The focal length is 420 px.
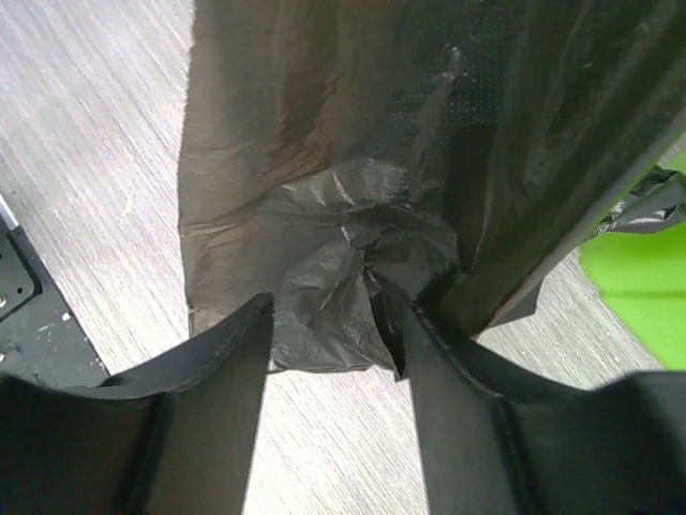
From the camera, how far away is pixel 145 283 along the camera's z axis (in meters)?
0.389

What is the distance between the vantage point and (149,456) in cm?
6.0

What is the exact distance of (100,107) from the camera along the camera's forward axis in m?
0.408

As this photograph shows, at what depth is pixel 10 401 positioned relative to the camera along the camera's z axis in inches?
1.52

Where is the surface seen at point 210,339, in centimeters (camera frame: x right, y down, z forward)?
(-3.3, 2.0, 10.3)

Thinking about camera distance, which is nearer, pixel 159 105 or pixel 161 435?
pixel 161 435

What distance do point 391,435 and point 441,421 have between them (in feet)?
0.928

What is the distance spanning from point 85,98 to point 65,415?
18.25 inches

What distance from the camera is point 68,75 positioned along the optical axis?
1.360ft

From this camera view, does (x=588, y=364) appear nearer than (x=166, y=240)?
Yes

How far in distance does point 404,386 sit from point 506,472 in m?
0.308

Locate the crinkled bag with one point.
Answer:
[321, 215]

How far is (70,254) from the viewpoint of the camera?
1.306 ft

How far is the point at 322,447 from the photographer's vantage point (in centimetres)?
36.1

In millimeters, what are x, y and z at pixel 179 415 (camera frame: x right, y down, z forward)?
(-27, 26, 69)

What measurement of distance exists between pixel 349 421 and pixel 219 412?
29.3 cm

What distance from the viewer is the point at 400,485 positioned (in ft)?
1.156
